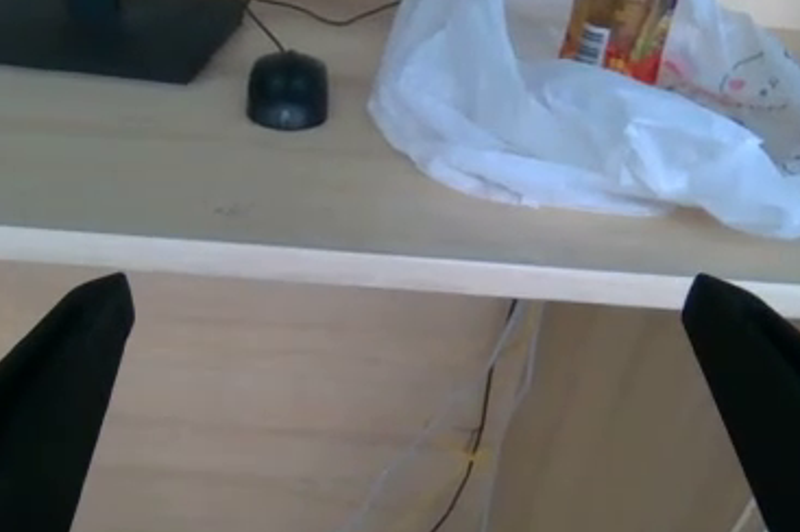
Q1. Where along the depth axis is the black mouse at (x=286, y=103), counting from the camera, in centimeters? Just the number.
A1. 42.5

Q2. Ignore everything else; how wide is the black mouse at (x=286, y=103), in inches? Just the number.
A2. 1.9

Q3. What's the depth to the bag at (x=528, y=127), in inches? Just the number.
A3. 14.2

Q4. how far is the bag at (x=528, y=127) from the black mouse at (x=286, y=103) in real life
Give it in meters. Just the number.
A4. 0.148

